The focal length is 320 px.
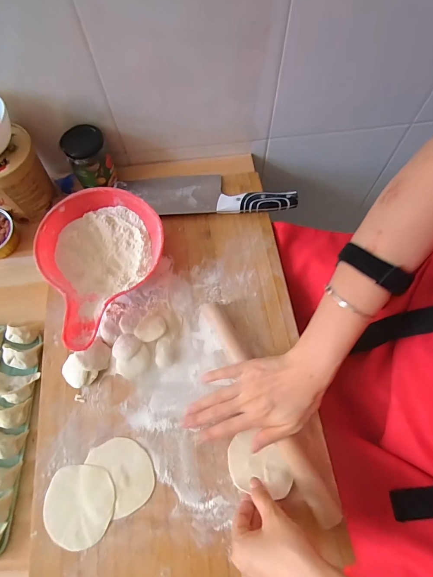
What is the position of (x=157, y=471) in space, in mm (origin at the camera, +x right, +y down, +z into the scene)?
(-69, 215, 366)

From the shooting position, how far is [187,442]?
0.380 m

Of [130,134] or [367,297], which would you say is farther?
[130,134]

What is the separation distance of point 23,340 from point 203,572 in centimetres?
35.4

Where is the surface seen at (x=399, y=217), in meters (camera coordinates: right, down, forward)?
(0.157, -0.061, 0.282)

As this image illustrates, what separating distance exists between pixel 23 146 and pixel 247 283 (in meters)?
0.377

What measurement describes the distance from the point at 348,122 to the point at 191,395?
1.695 ft

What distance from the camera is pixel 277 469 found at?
14.31 inches

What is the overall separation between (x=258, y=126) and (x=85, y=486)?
1.926ft

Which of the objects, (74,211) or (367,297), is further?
(74,211)

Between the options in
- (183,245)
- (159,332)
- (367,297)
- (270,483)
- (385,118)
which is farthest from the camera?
(385,118)

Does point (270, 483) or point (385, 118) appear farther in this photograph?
point (385, 118)

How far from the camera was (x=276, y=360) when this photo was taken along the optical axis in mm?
369

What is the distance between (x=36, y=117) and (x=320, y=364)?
1.793 feet

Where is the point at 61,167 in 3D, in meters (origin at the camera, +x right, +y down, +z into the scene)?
(-0.282, -0.219, 0.573)

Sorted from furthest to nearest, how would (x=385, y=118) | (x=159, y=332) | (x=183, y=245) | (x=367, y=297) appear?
(x=385, y=118) → (x=183, y=245) → (x=159, y=332) → (x=367, y=297)

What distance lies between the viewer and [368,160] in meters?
0.644

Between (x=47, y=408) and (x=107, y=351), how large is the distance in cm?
10.2

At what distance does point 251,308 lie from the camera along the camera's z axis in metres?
0.453

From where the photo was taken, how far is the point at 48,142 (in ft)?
1.748

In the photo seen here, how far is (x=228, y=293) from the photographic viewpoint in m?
0.460

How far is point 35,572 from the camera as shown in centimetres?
32.5

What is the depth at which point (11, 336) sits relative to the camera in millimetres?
431
